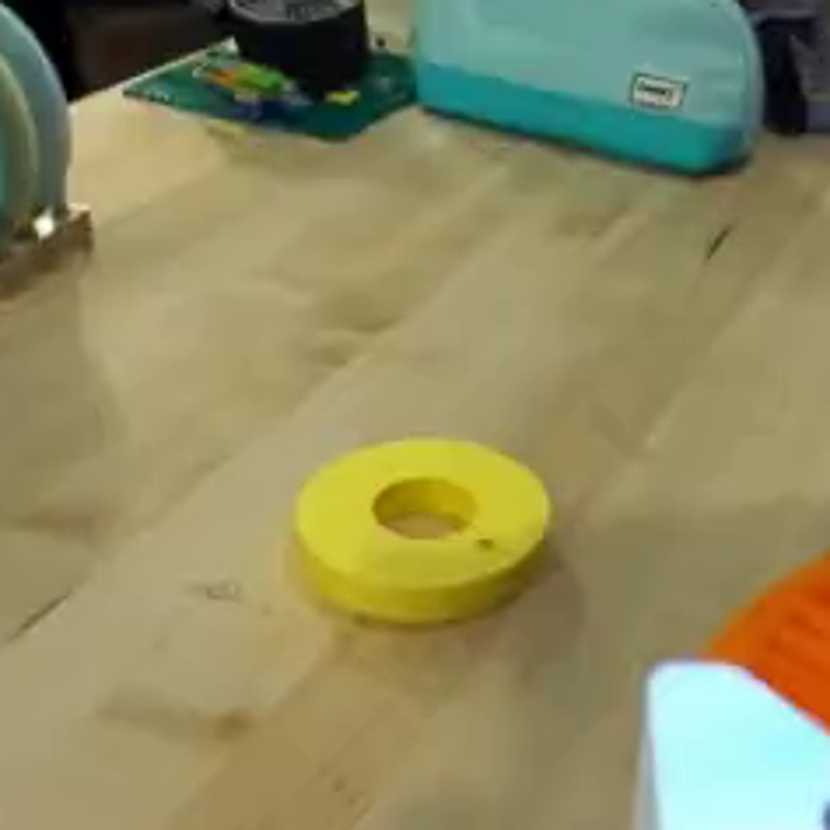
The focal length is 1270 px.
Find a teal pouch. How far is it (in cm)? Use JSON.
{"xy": [593, 57], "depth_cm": 76.4}
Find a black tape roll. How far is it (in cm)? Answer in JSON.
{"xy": [292, 5], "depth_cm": 81.3}
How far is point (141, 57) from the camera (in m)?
2.411
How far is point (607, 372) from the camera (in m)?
0.569
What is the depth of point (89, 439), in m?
0.503
